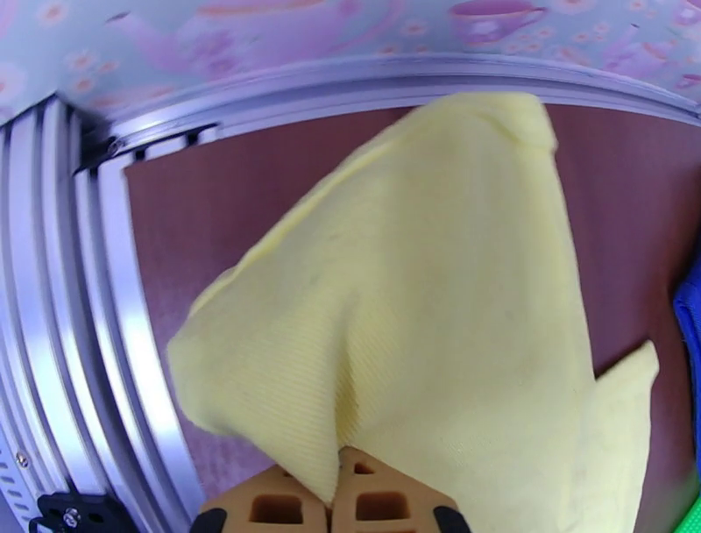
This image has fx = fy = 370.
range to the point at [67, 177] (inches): 5.9
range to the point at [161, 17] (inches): 4.6
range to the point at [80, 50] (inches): 4.4
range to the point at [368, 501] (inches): 2.7
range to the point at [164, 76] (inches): 6.4
